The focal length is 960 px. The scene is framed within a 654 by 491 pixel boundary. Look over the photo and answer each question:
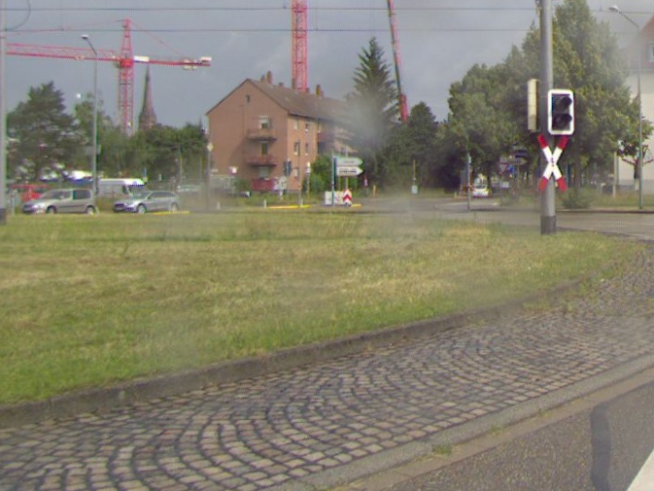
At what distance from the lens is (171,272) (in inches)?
456

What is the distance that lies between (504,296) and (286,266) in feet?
12.6

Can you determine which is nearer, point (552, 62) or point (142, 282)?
point (142, 282)

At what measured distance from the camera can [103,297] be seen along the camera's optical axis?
32.5 feet

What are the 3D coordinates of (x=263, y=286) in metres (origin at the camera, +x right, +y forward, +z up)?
(-0.62, 10.62, -0.40)

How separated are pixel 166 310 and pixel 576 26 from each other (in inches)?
1833

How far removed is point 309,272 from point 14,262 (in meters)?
4.15

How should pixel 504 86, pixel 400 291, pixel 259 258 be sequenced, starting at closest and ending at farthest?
pixel 400 291 → pixel 259 258 → pixel 504 86

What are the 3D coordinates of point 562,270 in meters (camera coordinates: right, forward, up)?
(2.79, 11.23, -0.32)

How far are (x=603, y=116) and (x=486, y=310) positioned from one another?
4278cm

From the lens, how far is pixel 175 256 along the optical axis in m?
14.1

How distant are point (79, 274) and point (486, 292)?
4883mm

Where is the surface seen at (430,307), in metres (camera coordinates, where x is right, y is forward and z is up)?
(0.94, 8.61, -0.53)

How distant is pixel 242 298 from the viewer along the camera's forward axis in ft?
32.7

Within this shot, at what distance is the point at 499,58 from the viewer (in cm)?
6560

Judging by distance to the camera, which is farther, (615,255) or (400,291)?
(615,255)

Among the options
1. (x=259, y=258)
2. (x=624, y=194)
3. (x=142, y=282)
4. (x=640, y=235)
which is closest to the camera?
(x=142, y=282)

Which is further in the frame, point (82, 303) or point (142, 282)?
point (142, 282)

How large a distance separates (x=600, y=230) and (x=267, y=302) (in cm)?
1026

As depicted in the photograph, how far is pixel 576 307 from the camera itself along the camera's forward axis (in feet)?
30.7

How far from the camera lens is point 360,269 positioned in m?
12.0

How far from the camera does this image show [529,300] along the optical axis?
9.56 m

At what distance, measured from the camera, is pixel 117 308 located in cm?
942
